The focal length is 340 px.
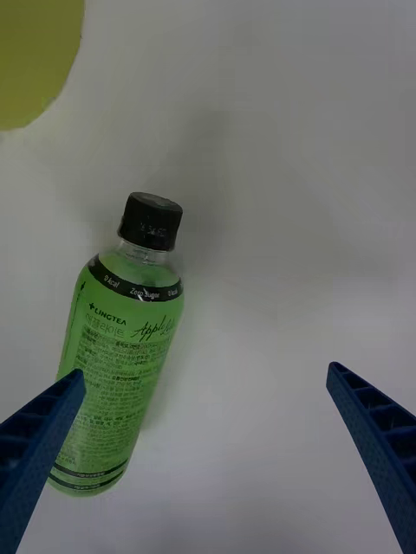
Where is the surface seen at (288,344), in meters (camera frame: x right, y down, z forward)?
(0.052, 0.041, 0.211)

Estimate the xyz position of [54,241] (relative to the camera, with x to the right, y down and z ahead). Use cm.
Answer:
(-10.9, -2.8, 24.7)

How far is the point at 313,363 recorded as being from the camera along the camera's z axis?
0.686 ft

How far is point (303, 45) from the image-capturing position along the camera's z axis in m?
0.166

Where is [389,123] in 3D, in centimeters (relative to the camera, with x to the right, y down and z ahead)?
(9.0, -7.6, 16.3)

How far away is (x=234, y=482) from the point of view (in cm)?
25.5

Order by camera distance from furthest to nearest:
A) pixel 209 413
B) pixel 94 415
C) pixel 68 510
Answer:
pixel 68 510 > pixel 209 413 > pixel 94 415

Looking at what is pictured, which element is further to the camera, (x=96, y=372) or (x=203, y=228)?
(x=203, y=228)

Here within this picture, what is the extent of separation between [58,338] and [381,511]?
0.856 feet

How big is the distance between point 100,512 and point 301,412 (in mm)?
228

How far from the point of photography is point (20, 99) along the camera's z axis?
212mm

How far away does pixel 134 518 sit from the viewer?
0.990 ft

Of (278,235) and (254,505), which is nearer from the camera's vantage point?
(278,235)

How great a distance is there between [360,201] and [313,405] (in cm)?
12.8

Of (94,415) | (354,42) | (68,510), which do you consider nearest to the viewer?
(354,42)

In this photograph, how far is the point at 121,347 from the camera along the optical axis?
178mm

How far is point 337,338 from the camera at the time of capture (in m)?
0.200

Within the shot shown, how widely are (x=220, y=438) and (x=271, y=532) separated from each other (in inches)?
3.43

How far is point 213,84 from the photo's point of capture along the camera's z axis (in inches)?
7.24

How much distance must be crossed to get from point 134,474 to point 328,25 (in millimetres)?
336

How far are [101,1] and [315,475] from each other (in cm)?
32.4

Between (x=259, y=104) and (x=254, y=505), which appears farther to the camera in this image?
(x=254, y=505)

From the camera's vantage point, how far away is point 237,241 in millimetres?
204
